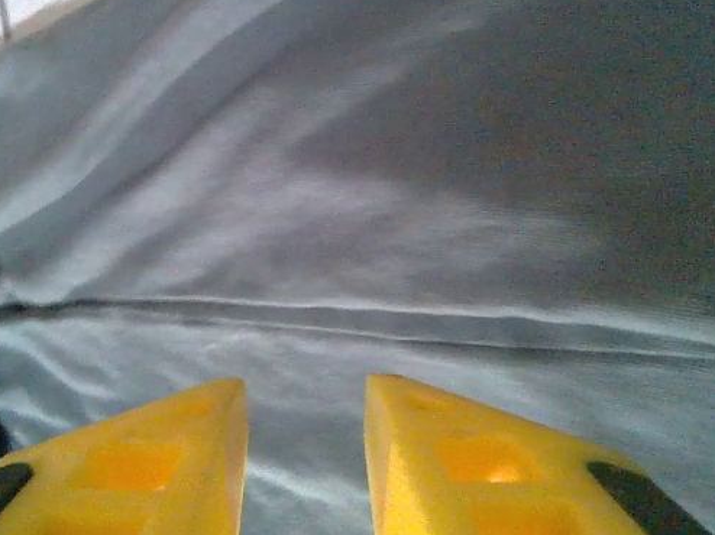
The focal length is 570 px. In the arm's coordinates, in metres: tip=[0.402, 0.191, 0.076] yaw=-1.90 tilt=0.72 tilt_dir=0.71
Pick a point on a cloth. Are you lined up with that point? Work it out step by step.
Cloth: pixel (410, 175)
Spot straight below the gripper: (455, 306)
Gap right in the image ≈ -0.011 m
Gap up in the image ≈ 0.032 m
Image right, in the arm's axes = (cos(yaw), sin(yaw)) = (cos(-1.90), sin(-1.90)) = (-0.323, -0.946)
Image up, in the arm's axes = (-sin(yaw), cos(yaw)) = (0.946, -0.323)
Move = gap right × image right + gap up × image up = -0.011 × (-0.323, -0.946) + 0.032 × (0.946, -0.323) = (0.034, 0.000) m
Target = tip + move = (0.402, 0.191) + (0.034, 0.000) = (0.436, 0.191) m
Length of the move = √(0.034² + 0.000²) = 0.034 m
Lined up (within 0.02 m)? 0.034 ≥ 0.02, so no
